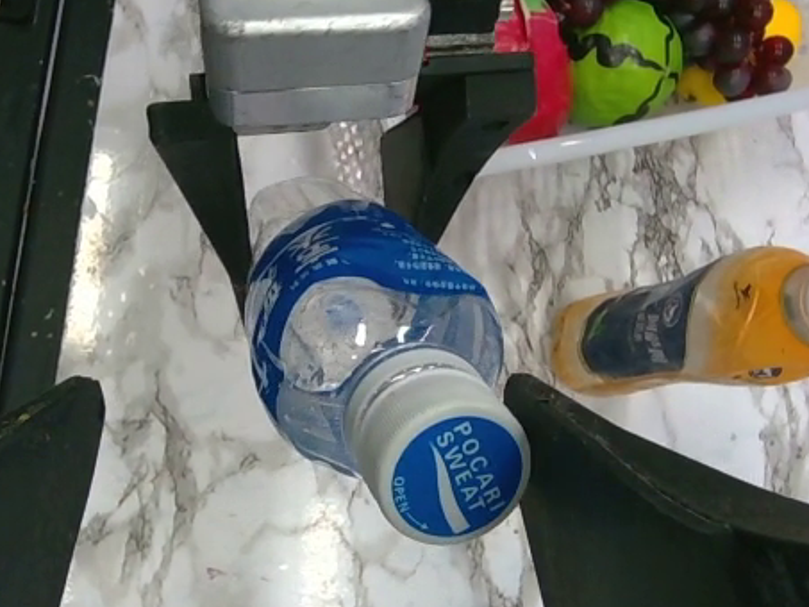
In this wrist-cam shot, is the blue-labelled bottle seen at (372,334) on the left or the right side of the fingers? Right, that's it.
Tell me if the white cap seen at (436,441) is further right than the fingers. Yep
